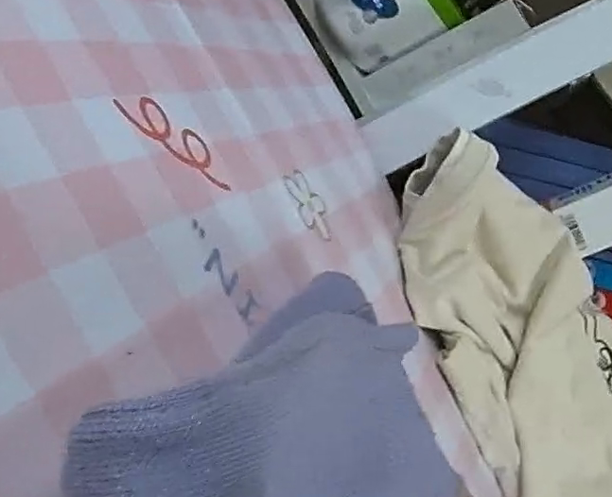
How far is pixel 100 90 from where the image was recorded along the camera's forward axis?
244 millimetres

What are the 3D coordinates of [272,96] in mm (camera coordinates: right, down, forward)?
(-17, -85, 390)

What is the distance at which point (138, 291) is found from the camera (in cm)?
21.1

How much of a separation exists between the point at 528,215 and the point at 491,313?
7.4 centimetres

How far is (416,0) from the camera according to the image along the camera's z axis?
1.773ft

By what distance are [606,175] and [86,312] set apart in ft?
1.515

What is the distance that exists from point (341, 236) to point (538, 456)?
216mm

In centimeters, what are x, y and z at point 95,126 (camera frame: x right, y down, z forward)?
(-7.0, -4.3, 23.1)

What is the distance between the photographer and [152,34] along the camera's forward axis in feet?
0.983

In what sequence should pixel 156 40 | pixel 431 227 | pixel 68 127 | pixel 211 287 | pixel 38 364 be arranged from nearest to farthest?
pixel 38 364
pixel 68 127
pixel 211 287
pixel 156 40
pixel 431 227

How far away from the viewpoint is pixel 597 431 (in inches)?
19.08

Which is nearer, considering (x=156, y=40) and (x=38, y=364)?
(x=38, y=364)

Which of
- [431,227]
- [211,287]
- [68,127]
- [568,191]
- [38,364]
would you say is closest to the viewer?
[38,364]

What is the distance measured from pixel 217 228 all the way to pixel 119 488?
15.5cm

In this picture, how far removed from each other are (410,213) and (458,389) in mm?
122

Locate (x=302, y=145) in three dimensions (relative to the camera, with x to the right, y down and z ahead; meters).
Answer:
(-0.001, -0.058, 0.393)

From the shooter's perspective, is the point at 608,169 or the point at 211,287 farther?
the point at 608,169

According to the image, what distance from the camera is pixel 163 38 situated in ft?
1.006

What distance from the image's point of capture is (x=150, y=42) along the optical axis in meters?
0.296

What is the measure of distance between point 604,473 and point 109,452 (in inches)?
18.15

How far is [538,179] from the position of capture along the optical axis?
0.540 meters

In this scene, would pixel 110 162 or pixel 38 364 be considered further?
pixel 110 162

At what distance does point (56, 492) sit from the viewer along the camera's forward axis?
150 millimetres
